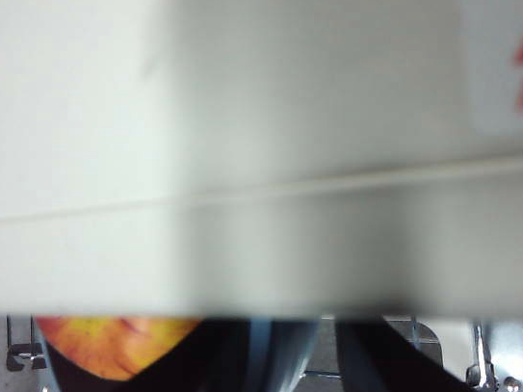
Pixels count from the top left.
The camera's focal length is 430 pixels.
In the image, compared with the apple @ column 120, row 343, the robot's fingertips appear higher.
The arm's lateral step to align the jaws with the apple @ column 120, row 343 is 47 millimeters to the left.
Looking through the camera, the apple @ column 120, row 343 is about 119 millimeters away.
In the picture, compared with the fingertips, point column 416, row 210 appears higher.
